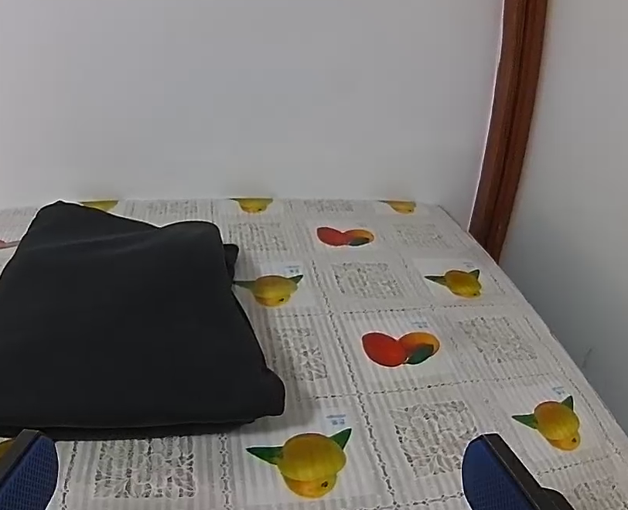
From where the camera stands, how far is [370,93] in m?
0.728

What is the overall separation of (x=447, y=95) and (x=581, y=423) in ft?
1.813

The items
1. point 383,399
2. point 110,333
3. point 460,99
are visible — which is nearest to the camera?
point 110,333

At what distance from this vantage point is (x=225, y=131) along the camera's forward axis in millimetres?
714

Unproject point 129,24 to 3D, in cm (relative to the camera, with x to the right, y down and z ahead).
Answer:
(-25.6, -34.3, 60.1)

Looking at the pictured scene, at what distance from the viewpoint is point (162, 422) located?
0.332m

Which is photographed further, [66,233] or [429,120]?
[429,120]

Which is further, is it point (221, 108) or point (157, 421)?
point (221, 108)

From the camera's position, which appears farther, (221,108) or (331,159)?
(331,159)

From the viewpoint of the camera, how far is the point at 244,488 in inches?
12.70

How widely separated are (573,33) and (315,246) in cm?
51.8

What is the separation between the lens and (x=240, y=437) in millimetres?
367

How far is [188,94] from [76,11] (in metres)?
0.219

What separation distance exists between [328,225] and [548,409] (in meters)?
0.410

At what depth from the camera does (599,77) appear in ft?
1.824

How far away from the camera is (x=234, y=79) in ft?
2.223

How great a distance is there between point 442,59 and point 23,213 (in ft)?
2.368

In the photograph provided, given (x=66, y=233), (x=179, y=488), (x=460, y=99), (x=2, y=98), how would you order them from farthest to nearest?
1. (x=460, y=99)
2. (x=2, y=98)
3. (x=66, y=233)
4. (x=179, y=488)

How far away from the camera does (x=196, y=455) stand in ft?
1.128

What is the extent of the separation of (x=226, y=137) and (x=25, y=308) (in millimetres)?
425

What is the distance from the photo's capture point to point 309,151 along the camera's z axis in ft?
2.483

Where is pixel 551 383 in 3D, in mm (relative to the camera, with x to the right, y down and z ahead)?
(260, 131, 456)

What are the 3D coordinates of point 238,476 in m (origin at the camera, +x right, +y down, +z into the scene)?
(-0.055, 0.168, 0.332)
